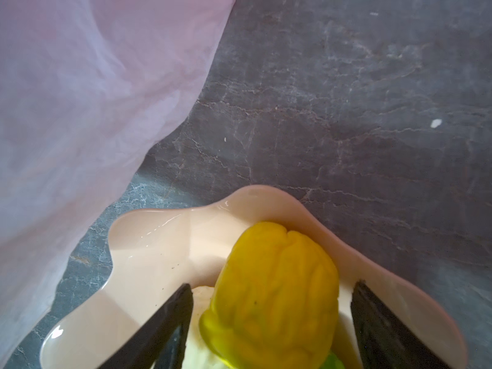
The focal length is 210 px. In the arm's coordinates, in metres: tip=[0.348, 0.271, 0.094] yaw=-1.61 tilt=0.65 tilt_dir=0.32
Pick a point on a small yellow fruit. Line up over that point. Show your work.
Small yellow fruit: at (275, 319)
Spot straight below the gripper: (266, 297)
Gap right in the picture ≈ 0.006 m
Gap up in the picture ≈ -0.004 m
Picture right, in the arm's axes = (cos(yaw), sin(yaw)) = (cos(-1.61), sin(-1.61)) = (-0.039, -0.999)
Picture up, in the arm's axes = (-sin(yaw), cos(yaw)) = (0.999, -0.039)
Move = gap right × picture right + gap up × picture up = 0.006 × (-0.039, -0.999) + (-0.004) × (0.999, -0.039) = (-0.004, -0.006) m
Goal = tip + move = (0.348, 0.271) + (-0.004, -0.006) = (0.344, 0.265) m
Length of the move = √((-0.004)² + (-0.006)²) = 0.007 m
Lined up before the move (within 0.02 m)? 0.007 < 0.02, so yes
